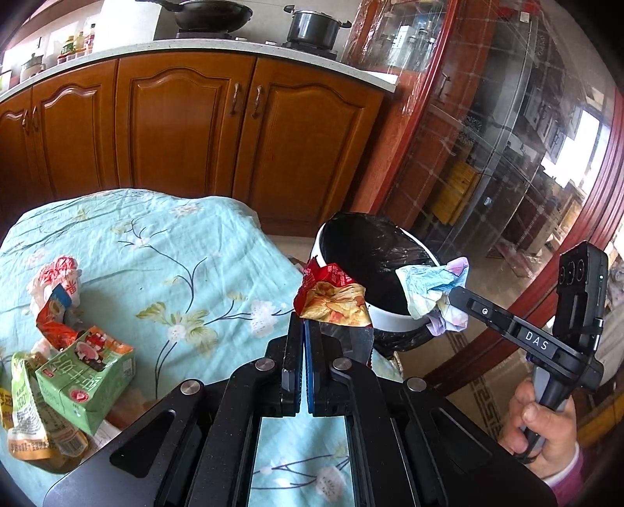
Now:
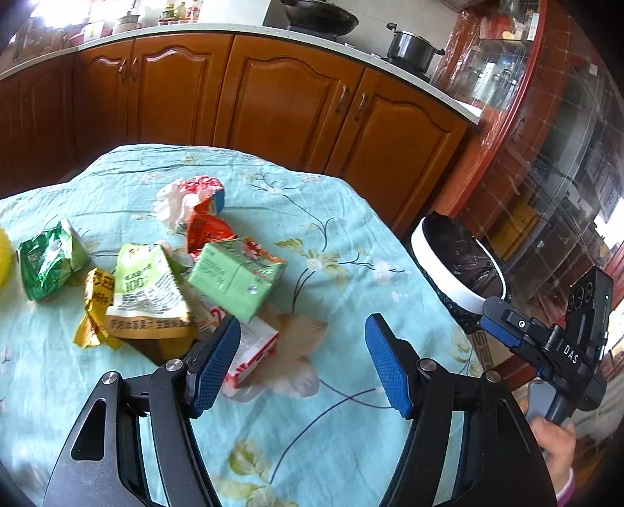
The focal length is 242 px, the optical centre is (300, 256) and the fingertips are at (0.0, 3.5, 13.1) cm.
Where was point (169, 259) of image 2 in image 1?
[32, 376]
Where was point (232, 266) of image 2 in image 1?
[56, 392]
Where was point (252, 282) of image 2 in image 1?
[73, 407]
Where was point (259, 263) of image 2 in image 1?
[97, 365]
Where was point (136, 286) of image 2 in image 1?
[22, 403]
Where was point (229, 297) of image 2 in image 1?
[69, 416]
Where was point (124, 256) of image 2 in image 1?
[13, 370]
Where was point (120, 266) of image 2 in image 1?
[13, 380]
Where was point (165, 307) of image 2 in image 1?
[36, 428]
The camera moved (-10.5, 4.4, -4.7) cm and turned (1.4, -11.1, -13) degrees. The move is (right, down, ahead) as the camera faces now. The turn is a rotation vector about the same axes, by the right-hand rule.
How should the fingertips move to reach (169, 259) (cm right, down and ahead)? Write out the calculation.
Same point in image 1: (32, 376)
Lens distortion: too large to triangulate
Depth ≈ 15.3 cm
Right of the camera ≈ -9.3 cm
Down from the camera ≈ 0.2 cm
From the fingertips = (right, down, depth) - fingertips = (-9.3, 0.2, 15.3) - (0.0, 3.5, 13.1) = (-9.3, -3.3, 2.2) cm
Would the fingertips close on that exact spot? no
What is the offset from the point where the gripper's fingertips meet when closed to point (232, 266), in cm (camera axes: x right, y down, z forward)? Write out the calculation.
Same point in image 1: (56, 392)
Lens distortion: too large to triangulate
Depth ≈ 13.9 cm
Right of the camera = (x - centre x) · depth / focal length = (232 - 300) · 13.9 / 242 = -3.9 cm
Down from the camera = (y - centre y) · depth / focal length = (266 - 256) · 13.9 / 242 = 0.6 cm
From the fingertips = (right, down, depth) - fingertips = (-3.9, 0.6, 13.9) - (0.0, 3.5, 13.1) = (-3.9, -2.9, 0.8) cm
Would the fingertips close on that exact spot? no
